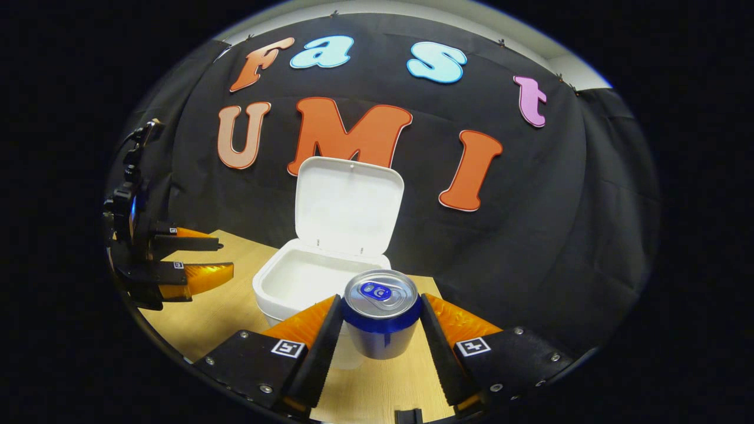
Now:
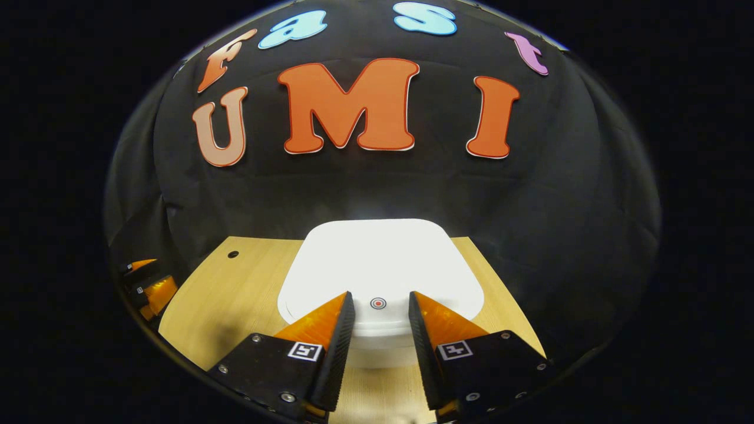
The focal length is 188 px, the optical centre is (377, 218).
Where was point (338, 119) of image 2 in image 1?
[335, 154]
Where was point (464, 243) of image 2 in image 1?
[426, 282]
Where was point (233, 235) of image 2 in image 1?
[222, 230]
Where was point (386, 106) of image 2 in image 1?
[377, 151]
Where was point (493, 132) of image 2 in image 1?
[467, 186]
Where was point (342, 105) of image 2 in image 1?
[341, 143]
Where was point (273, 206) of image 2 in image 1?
[264, 214]
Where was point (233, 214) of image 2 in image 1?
[228, 211]
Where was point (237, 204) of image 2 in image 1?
[234, 203]
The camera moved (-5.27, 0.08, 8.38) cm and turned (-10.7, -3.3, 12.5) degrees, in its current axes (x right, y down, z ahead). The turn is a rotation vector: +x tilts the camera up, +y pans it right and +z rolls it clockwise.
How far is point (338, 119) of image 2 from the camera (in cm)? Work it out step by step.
Match in image 1: (335, 154)
Lens distortion: too large to triangulate
Depth by eye ≈ 39.8 cm
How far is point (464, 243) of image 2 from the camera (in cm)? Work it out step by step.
Match in image 1: (426, 282)
Lens distortion: too large to triangulate
Depth by eye ≈ 69.5 cm
